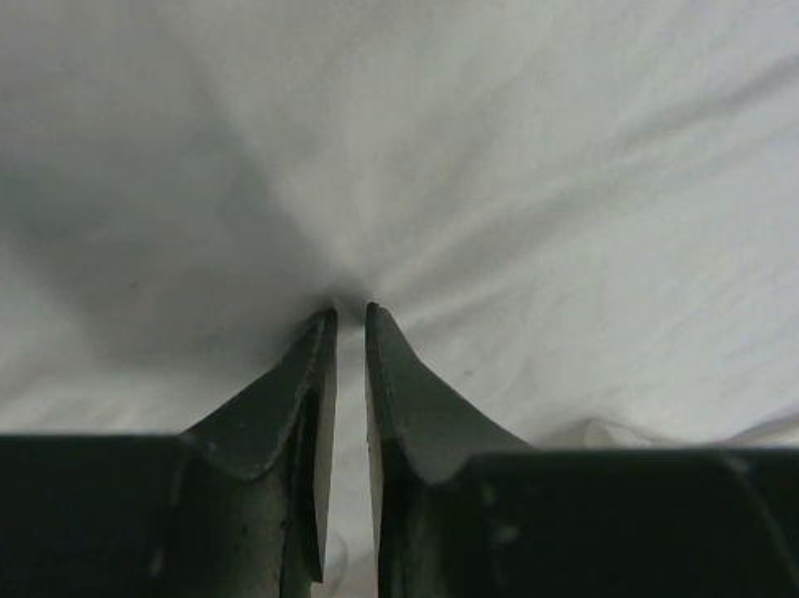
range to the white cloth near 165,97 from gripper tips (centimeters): 6.7
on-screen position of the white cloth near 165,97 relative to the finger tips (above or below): above
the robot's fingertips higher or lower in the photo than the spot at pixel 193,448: higher
